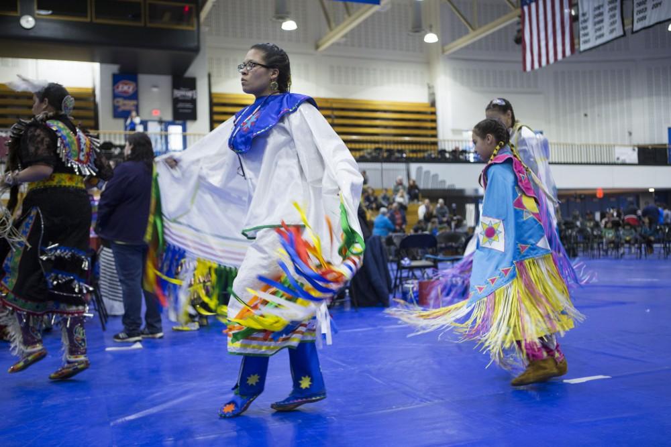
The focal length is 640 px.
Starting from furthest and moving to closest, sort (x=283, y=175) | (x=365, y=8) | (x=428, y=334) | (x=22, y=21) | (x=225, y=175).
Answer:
(x=365, y=8)
(x=22, y=21)
(x=428, y=334)
(x=225, y=175)
(x=283, y=175)

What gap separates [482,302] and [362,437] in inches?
36.5

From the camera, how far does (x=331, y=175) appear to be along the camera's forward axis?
83.9 inches

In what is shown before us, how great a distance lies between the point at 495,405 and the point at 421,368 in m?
0.73

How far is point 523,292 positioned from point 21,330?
2.26 meters

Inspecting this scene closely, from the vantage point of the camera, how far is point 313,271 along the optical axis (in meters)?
1.96

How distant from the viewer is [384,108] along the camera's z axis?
1973 centimetres

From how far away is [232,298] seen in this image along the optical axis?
2.21 m

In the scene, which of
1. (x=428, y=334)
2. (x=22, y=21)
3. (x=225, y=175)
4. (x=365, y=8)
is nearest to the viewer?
(x=225, y=175)

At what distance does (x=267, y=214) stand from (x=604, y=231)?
1235cm

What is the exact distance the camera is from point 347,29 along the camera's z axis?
16484 millimetres

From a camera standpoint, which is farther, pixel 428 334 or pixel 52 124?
pixel 428 334

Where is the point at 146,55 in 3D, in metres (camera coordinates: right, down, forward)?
(-4.24, -3.78, 14.29)

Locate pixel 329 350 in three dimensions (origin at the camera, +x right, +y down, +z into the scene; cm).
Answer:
(-3, 73, 363)

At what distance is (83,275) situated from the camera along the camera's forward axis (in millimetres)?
3023

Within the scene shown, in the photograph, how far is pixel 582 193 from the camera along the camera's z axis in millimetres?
20484

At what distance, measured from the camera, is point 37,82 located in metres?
3.05

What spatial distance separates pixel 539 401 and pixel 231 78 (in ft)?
54.8

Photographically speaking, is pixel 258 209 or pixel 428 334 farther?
pixel 428 334

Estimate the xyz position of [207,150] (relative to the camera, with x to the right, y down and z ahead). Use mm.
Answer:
(-564, -323, 2812)

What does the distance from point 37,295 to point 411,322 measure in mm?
1690

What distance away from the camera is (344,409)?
2.38 metres

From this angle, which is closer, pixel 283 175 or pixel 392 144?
pixel 283 175
